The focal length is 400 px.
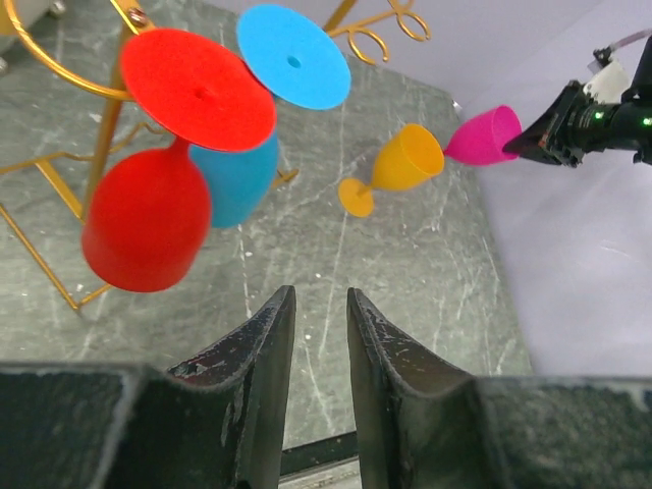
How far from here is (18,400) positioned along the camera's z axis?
0.109ft

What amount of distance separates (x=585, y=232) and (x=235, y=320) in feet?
2.248

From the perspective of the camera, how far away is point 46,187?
1.456ft

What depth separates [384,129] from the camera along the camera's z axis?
2.655 feet

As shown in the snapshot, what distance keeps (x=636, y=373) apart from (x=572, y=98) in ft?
1.646

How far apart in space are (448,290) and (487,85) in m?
0.555

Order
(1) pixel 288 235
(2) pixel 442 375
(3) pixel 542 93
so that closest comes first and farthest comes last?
1. (2) pixel 442 375
2. (1) pixel 288 235
3. (3) pixel 542 93

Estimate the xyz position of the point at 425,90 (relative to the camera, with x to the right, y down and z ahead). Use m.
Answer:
(0.239, -0.374, 0.947)

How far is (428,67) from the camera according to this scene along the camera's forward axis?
909 millimetres

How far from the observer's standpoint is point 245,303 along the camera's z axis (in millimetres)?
524

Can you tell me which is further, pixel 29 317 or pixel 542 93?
pixel 542 93

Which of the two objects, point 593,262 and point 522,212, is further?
point 522,212

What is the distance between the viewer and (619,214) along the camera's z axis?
28.45 inches

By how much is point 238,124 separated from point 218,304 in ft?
1.149

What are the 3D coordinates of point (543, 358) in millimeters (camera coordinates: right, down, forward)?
(458, 232, 829)

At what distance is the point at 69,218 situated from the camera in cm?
44.6

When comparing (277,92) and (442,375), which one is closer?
(442,375)

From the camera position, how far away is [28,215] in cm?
42.5

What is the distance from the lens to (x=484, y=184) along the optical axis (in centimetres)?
96.7

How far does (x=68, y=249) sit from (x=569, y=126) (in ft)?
2.091

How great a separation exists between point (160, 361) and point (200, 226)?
9.84 inches

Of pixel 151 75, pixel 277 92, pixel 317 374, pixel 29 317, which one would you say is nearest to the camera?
pixel 151 75

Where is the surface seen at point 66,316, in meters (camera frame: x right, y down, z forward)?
(-0.271, 0.073, 0.414)
